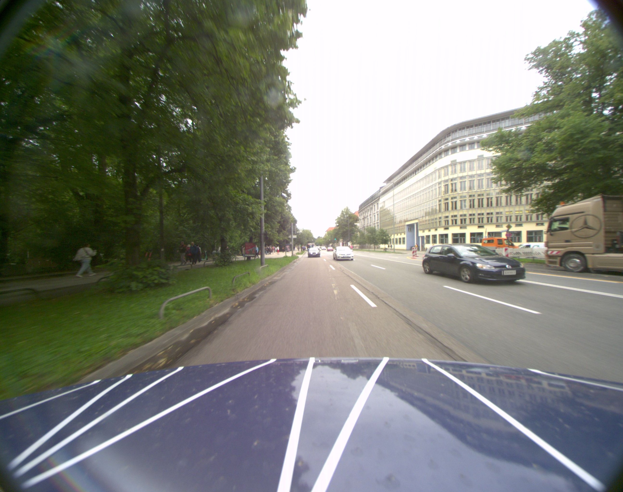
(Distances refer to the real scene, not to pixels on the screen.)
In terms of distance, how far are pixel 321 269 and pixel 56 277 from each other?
13.8m

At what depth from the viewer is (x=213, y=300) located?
20.6 ft

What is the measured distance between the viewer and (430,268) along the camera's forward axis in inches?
396

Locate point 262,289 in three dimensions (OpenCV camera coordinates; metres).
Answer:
(-2.01, 1.66, 8.76)

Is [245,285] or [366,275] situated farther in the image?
[366,275]

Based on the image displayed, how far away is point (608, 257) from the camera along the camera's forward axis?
34.9 ft

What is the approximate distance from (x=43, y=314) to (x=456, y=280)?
12419 mm

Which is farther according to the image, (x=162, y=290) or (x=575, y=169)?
(x=575, y=169)

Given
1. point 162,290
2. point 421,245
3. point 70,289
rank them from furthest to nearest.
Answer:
point 421,245, point 70,289, point 162,290

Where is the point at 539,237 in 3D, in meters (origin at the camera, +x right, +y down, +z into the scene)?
(36.62, -1.75, 35.35)

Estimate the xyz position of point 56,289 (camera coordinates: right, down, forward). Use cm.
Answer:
(-952, 151, 813)

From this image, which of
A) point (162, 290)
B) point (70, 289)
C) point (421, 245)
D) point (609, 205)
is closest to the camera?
point (162, 290)

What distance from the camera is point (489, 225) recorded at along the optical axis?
38068mm

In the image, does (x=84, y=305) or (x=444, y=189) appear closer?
(x=84, y=305)

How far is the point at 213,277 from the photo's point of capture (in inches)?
410

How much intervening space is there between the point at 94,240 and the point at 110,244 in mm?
886

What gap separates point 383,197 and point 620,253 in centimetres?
7105

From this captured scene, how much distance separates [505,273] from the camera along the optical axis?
12347 mm

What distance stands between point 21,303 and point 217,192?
636 cm

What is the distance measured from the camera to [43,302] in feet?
20.2

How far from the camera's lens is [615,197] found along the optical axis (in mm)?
13015

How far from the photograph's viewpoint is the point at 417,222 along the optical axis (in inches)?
2090

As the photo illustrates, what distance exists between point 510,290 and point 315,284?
6.99m
